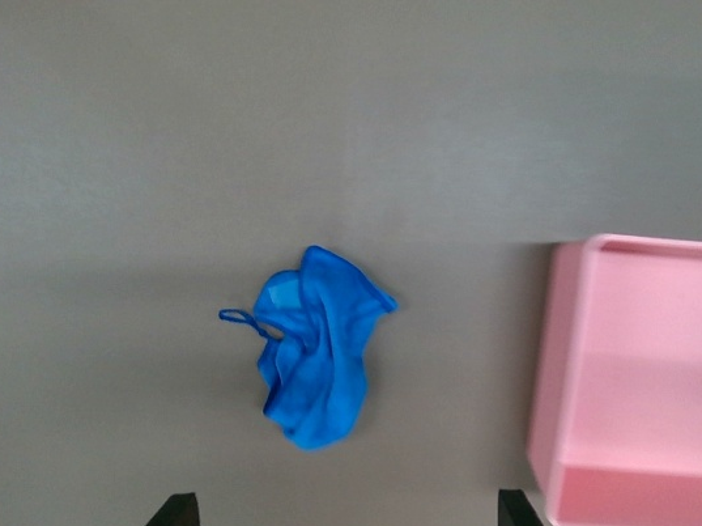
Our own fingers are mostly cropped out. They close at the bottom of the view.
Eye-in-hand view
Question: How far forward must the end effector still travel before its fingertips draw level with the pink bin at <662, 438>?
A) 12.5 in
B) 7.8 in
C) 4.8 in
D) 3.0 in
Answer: A

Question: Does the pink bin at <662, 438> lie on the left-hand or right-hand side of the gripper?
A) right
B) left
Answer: A

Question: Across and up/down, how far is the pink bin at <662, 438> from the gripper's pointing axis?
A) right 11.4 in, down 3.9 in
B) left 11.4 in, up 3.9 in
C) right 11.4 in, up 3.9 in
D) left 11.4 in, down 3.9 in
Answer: A

